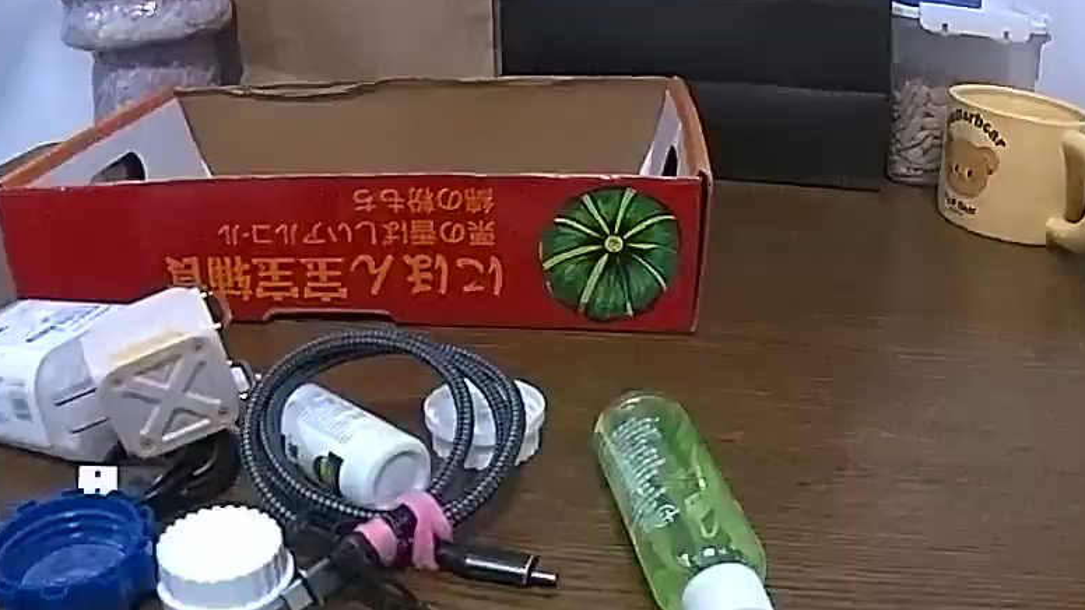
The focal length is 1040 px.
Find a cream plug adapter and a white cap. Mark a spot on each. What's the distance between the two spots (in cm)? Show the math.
Cream plug adapter: pixel (171, 384), depth ≈ 32.8 cm
White cap: pixel (223, 568), depth ≈ 28.7 cm
Difference across the image ≈ 5.8 cm
Depth difference = 32.8 - 28.7 = 4.1 cm
Distance = sqrt(difference across the image^2 + depth difference^2) = sqrt(5.8^2 + 4.1^2) = 7.1 cm
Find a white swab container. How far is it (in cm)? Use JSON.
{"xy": [10, 370], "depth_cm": 35.9}
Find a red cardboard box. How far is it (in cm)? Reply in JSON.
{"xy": [360, 251], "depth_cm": 44.7}
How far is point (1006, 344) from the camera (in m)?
0.412
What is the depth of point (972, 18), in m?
0.548
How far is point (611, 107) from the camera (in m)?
0.609
